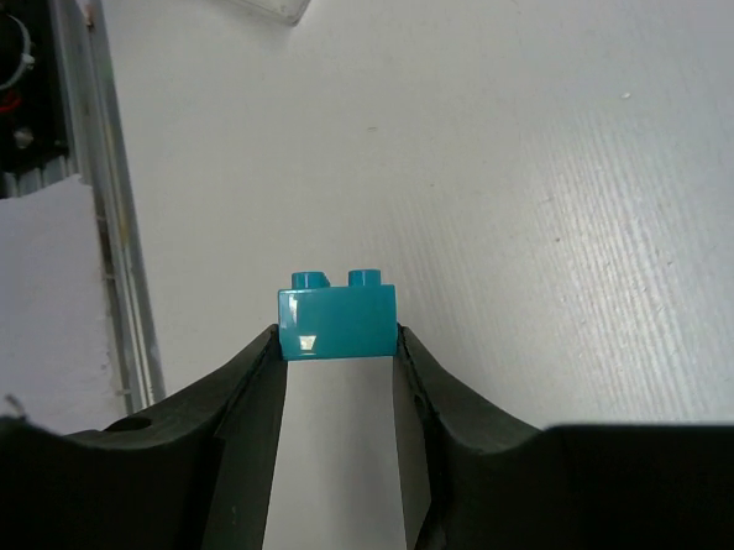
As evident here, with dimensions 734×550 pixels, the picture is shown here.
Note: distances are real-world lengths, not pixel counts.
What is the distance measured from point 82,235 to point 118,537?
41.4 centimetres

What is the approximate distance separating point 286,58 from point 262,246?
139 mm

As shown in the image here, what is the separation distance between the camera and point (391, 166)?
320mm

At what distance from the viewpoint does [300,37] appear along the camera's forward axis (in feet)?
1.154

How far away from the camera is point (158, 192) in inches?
15.00

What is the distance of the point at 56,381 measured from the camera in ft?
1.291

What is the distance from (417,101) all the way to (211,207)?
168 millimetres

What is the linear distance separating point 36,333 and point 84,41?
0.260m

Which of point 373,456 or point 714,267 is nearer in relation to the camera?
point 714,267

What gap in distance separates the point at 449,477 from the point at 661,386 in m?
0.250

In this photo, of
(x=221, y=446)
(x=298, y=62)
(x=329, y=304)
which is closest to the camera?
(x=221, y=446)

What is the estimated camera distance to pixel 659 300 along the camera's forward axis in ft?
0.861

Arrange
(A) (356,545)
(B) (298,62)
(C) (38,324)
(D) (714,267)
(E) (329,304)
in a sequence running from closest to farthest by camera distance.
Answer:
(E) (329,304), (D) (714,267), (A) (356,545), (B) (298,62), (C) (38,324)

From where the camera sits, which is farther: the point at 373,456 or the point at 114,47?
the point at 114,47

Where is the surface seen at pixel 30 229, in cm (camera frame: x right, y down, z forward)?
(-29.8, -4.0, 42.1)

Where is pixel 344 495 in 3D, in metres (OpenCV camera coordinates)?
(-0.015, 0.142, 0.308)

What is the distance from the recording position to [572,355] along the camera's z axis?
0.274 m

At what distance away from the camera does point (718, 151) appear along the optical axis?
261 millimetres

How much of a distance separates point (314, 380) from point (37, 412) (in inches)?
10.11

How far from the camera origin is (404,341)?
128 mm

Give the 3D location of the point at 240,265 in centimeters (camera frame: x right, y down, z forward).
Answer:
(-9.2, -0.7, 35.0)

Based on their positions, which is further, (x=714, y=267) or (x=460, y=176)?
(x=460, y=176)

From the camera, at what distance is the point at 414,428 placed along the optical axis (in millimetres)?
89
